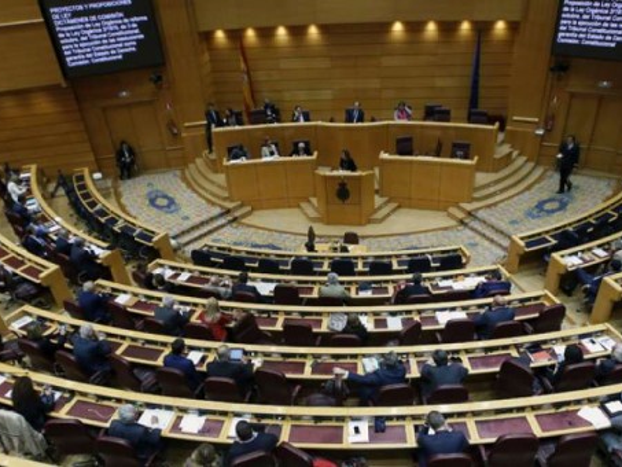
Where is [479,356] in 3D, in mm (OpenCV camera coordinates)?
(2389, 1735, 7103)

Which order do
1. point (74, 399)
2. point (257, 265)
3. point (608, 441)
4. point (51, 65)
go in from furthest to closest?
point (51, 65) > point (257, 265) > point (74, 399) > point (608, 441)

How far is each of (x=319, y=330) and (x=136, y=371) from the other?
2.78m

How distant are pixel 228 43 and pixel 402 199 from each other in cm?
802

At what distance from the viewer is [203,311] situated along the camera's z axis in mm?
8764

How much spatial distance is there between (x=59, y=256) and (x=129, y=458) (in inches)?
240

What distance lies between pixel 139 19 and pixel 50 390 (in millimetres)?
11797

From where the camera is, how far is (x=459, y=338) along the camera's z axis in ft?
25.1

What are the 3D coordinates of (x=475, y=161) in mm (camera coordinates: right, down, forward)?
(4372, -1910, 13332)

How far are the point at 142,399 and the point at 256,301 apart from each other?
2947mm

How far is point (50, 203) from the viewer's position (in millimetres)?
15978

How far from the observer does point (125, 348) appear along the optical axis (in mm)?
7901

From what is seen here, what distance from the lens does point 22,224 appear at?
41.7ft

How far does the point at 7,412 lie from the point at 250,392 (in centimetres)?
292

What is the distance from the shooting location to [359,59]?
1688 cm

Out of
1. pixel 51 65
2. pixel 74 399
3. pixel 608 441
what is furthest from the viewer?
pixel 51 65

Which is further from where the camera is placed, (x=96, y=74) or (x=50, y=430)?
(x=96, y=74)

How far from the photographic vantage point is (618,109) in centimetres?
1426

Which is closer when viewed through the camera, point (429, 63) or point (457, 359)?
point (457, 359)

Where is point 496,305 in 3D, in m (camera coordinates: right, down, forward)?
(2.92, 1.13, 7.89)

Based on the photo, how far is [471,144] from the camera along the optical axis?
47.8 ft

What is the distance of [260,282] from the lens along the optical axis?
9890 mm
